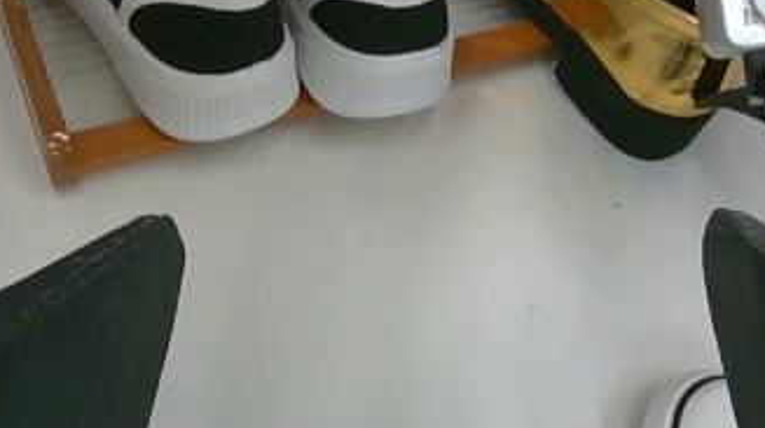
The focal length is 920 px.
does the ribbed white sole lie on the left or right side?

left

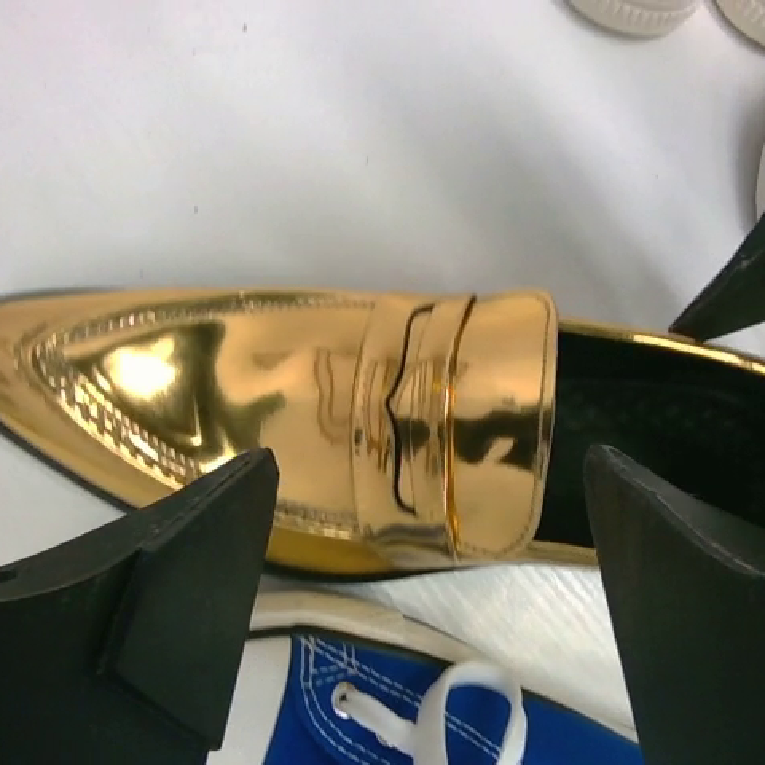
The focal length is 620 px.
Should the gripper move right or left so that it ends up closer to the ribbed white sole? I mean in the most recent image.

right

